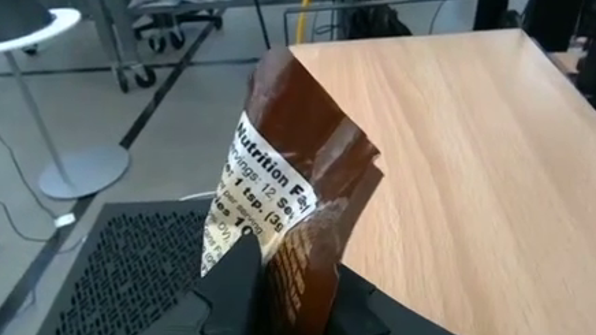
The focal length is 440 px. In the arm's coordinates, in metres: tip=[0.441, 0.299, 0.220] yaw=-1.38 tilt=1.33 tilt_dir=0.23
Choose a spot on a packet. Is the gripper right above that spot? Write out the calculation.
Packet: pixel (301, 177)
Where the gripper would land: (274, 254)
Offset right in the image ≈ 0.009 m
Offset up in the image ≈ -0.002 m
Image right, in the arm's axes = (cos(yaw), sin(yaw)) = (cos(-1.38), sin(-1.38)) = (0.190, -0.982)
Image up, in the arm's axes = (-sin(yaw), cos(yaw)) = (0.982, 0.190)
Move = offset right × image right + offset up × image up = 0.009 × (0.190, -0.982) + (-0.002) × (0.982, 0.190) = (0.000, -0.009) m
Goal = tip + move = (0.441, 0.299) + (0.000, -0.009) = (0.441, 0.290) m
Distance to move = √(0.000² + (-0.009)²) = 0.009 m
Lined up (within 0.02 m)? 0.009 < 0.02, so yes
